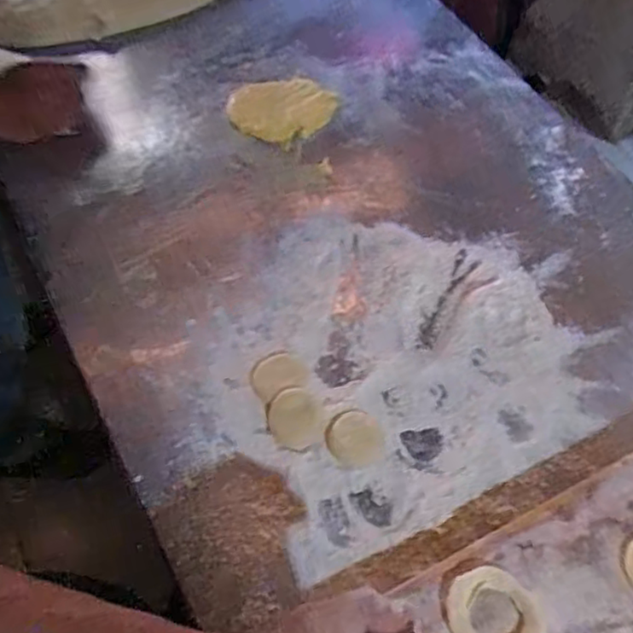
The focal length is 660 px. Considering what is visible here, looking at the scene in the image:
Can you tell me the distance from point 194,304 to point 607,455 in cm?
41.5

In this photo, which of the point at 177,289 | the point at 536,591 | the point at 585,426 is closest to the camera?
the point at 536,591

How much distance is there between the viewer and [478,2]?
1.10 m

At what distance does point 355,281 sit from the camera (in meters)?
0.67

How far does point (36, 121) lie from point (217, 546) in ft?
1.76

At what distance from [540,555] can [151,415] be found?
350mm

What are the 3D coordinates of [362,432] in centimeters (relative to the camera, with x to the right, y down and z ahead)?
(4.1, 10.3, 58.3)

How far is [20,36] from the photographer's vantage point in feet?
3.02

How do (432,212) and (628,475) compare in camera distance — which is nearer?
(628,475)

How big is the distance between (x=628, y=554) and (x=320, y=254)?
1.285ft

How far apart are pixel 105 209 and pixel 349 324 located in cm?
31.2

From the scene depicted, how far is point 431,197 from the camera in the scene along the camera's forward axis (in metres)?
0.75

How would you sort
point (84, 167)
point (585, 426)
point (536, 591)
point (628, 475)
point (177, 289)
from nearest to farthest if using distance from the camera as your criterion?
1. point (536, 591)
2. point (628, 475)
3. point (585, 426)
4. point (177, 289)
5. point (84, 167)

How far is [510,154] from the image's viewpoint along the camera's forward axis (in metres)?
0.79

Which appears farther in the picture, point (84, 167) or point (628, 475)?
point (84, 167)

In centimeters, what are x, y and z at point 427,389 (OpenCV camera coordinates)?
(10.5, 6.9, 61.6)

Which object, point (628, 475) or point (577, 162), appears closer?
point (628, 475)

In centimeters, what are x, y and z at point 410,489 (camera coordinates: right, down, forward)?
(8.1, 14.9, 56.7)

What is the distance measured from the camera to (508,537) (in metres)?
0.51

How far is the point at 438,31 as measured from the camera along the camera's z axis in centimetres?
89.4

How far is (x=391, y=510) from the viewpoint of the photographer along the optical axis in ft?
1.83

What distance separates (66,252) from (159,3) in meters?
0.44

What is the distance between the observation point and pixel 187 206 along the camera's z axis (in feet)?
2.40
